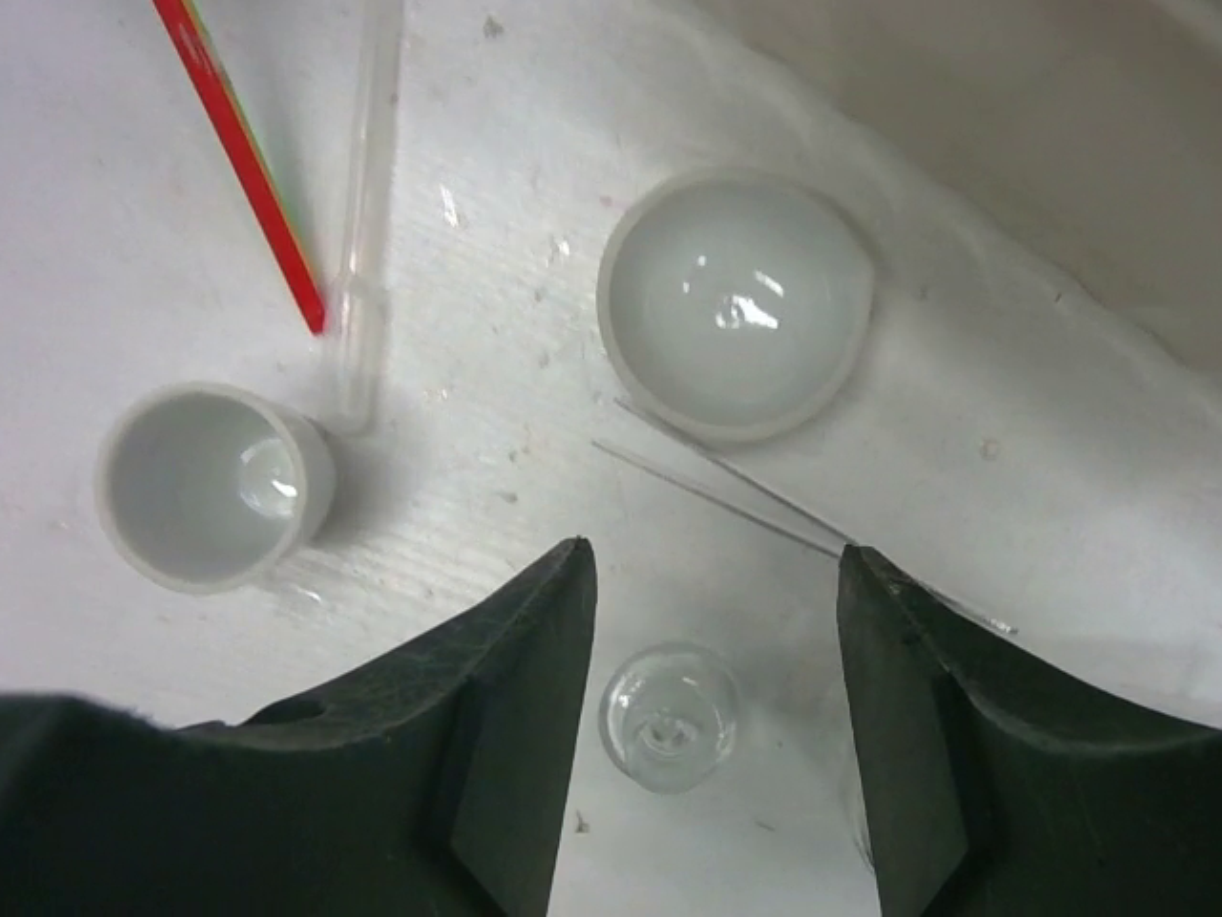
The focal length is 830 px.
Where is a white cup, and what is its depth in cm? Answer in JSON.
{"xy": [216, 476], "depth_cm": 20.5}
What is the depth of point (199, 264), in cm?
21.2
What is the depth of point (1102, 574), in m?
0.229
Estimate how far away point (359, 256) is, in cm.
21.4
